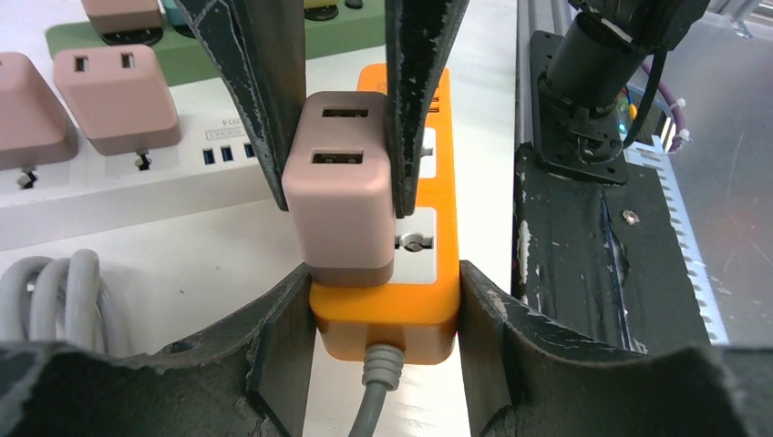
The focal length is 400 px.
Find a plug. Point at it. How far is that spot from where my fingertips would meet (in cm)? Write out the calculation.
Where the fingertips would meet: pixel (387, 269), depth ≈ 14.9 cm
Plug: pixel (108, 77), depth ≈ 17.3 cm
Ahead = object depth − fingertip depth = 17.3 − 14.9 = 2.4 cm
Right of the fingertips ≈ -12.4 cm
Down from the fingertips ≈ -8.2 cm
Distance = √(ahead² + right² + down²) = √(2.4² + (-12.4)² + (-8.2)²) = 15.1 cm
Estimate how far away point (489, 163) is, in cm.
29.1
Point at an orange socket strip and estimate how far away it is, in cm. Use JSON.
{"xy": [398, 314], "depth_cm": 11.9}
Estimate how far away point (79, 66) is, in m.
0.177
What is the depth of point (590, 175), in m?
0.289
